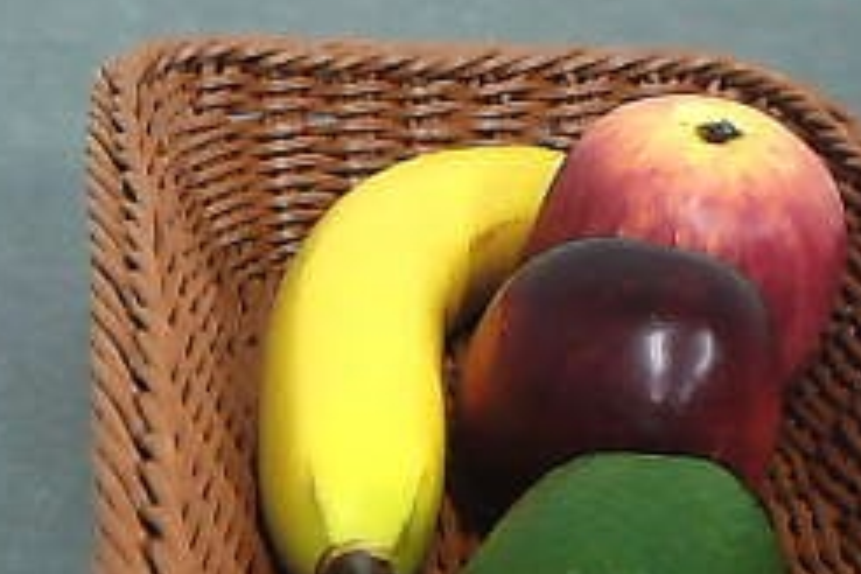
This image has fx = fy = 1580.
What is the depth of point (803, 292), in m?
0.337
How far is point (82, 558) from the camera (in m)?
0.330
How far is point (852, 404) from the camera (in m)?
0.352
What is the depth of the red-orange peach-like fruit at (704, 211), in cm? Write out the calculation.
True span ≈ 6.4 cm
Endpoints: (575, 146), (841, 281)
Span in the image = √((841 − 575)² + (281 − 146)²) = 298 px
Depth = focal length × true span ÷ span in the image = 1580 × 6.4 ÷ 298 = 33.9 cm
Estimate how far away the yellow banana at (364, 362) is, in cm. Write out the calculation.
True span ≈ 3.8 cm
Endpoints: (267, 329), (446, 391)
Span in the image = √((446 − 267)² + (391 − 329)²) = 189 px
Depth = focal length × true span ÷ span in the image = 1580 × 3.8 ÷ 189 = 31.8 cm
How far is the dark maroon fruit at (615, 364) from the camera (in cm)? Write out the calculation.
True span ≈ 6.2 cm
Endpoints: (454, 393), (774, 336)
Span in the image = √((774 − 454)² + (393 − 336)²) = 325 px
Depth = focal length × true span ÷ span in the image = 1580 × 6.2 ÷ 325 = 30.1 cm
